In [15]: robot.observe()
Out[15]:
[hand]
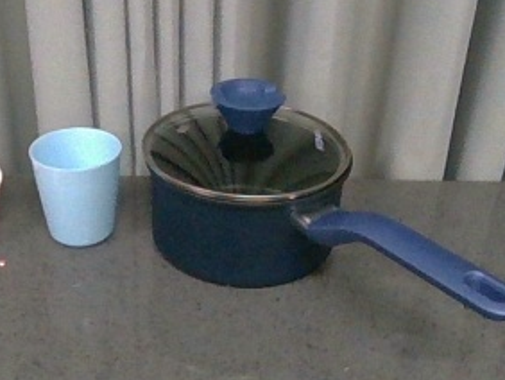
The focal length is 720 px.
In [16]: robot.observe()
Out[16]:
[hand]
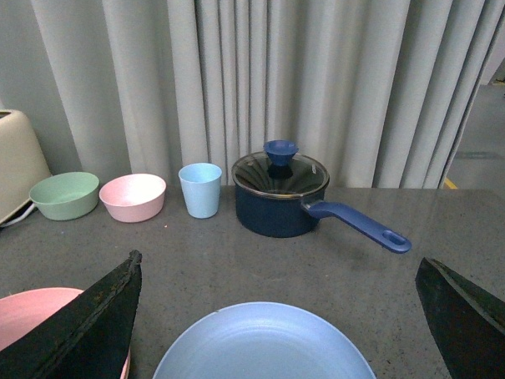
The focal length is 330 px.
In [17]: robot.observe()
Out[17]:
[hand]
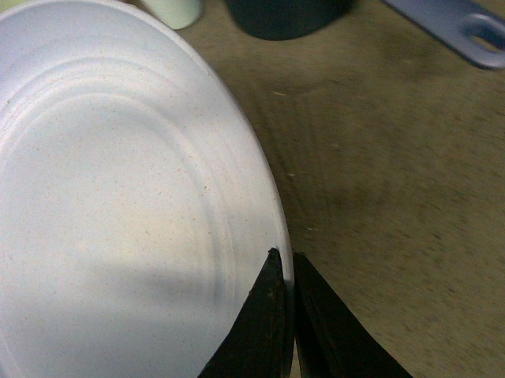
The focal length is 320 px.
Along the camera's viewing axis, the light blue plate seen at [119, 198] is 0.133 m out.
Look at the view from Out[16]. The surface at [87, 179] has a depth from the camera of 0.667 m.
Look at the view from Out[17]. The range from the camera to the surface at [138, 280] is 0.129 m.
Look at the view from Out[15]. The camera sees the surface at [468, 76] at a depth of 0.720 m.
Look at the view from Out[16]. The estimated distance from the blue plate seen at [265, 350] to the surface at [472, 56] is 0.593 m.
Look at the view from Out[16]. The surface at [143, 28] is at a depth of 0.570 m.
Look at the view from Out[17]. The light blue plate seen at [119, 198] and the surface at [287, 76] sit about 0.227 m from each other.
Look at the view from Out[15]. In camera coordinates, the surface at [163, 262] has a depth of 0.596 m.
